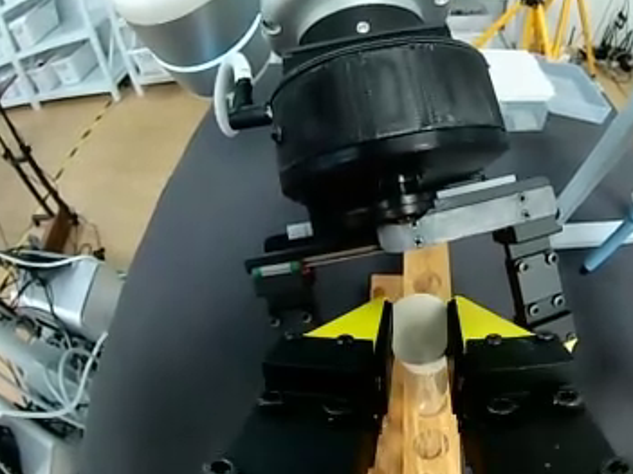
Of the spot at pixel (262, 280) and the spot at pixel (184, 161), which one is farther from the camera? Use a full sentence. When the spot at pixel (184, 161) and the spot at pixel (262, 280) are compared by camera distance, the farther is the spot at pixel (184, 161).
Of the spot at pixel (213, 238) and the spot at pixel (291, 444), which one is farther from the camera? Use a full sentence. When the spot at pixel (291, 444) and the spot at pixel (213, 238) are compared by camera distance, the farther is the spot at pixel (213, 238).
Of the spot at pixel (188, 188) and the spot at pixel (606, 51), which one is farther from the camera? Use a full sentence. When the spot at pixel (606, 51) and the spot at pixel (188, 188) are compared by camera distance, the farther is the spot at pixel (606, 51).
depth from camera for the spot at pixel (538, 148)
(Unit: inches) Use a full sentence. The distance from the camera to the spot at pixel (538, 148) comes out to 17.1 in.
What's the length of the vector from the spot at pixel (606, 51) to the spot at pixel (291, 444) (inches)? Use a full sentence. The real-world distance between the spot at pixel (606, 51) and the spot at pixel (291, 444) is approximately 106.4 in.
